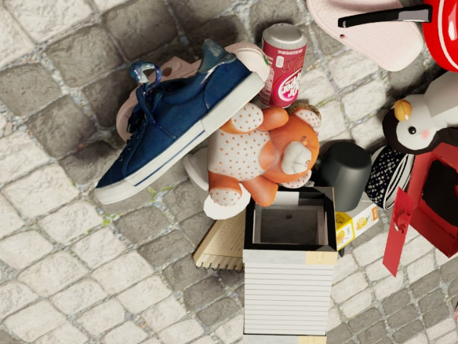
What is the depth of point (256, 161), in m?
0.996
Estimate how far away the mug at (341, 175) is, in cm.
123.3
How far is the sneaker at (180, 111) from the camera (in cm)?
93.0
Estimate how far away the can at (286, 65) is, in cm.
103.3
